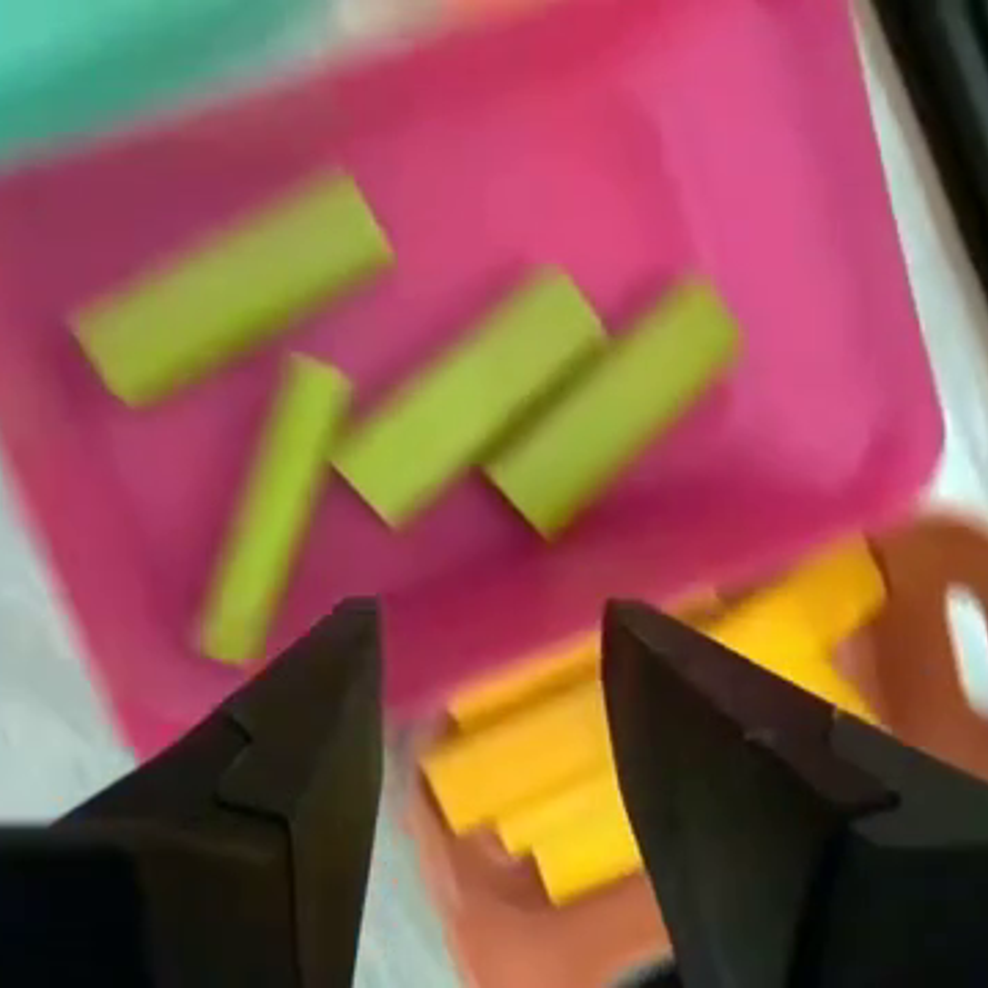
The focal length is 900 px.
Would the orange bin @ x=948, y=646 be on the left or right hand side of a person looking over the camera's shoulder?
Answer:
right
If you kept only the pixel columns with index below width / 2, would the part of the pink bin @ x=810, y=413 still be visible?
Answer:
no
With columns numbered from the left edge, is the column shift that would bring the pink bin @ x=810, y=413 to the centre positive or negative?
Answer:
negative
